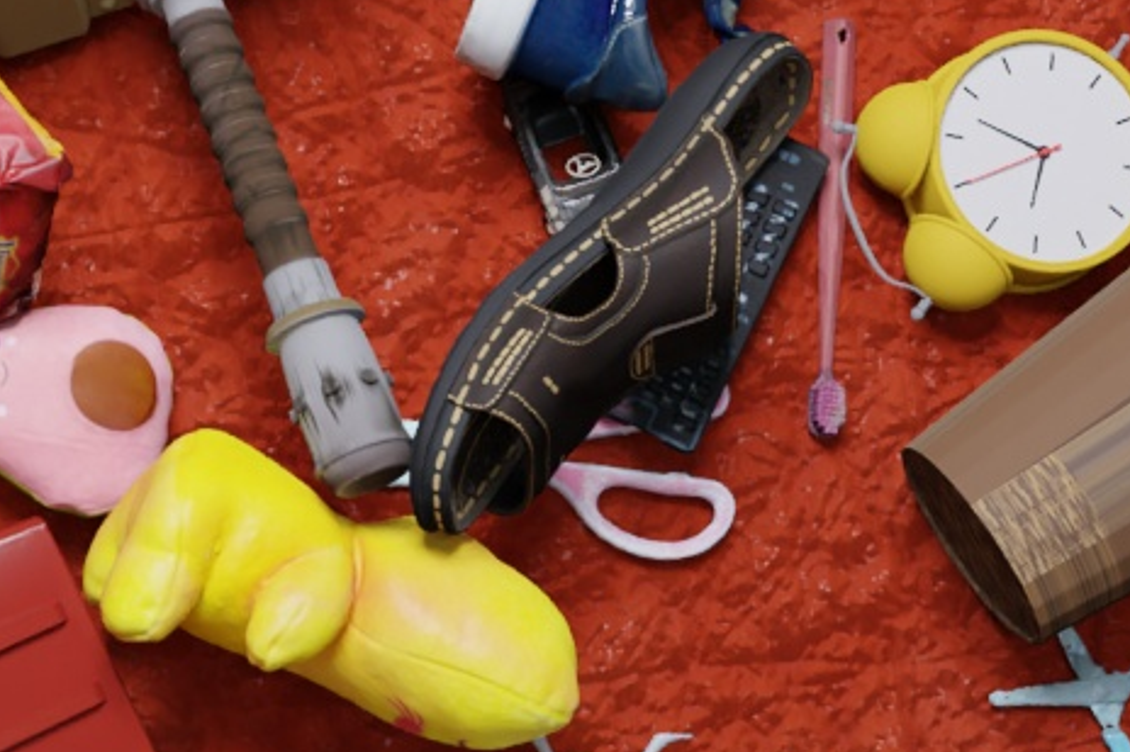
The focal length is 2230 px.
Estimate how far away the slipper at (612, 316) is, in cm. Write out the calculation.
Edge pixels: (811, 76), (412, 516)
True size across the view ≈ 23.8 cm
Size in the image = √((811 - 412)² + (516 - 76)²) = 594 px
Distance = focal length × true size / size in the image = 2230 × 23.8 / 594 = 89.4 cm
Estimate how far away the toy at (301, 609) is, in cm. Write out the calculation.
Edge pixels: (97, 528), (578, 684)
True size across the view ≈ 20.1 cm
Size in the image = √((578 - 97)² + (684 - 528)²) = 506 px
Distance = focal length × true size / size in the image = 2230 × 20.1 / 506 = 88.6 cm
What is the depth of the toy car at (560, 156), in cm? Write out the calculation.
Edge pixels: (504, 80), (561, 230)
True size across the view ≈ 7.0 cm
Size in the image = √((561 - 504)² + (230 - 80)²) = 160 px
Distance = focal length × true size / size in the image = 2230 × 7.0 / 160 = 97.6 cm
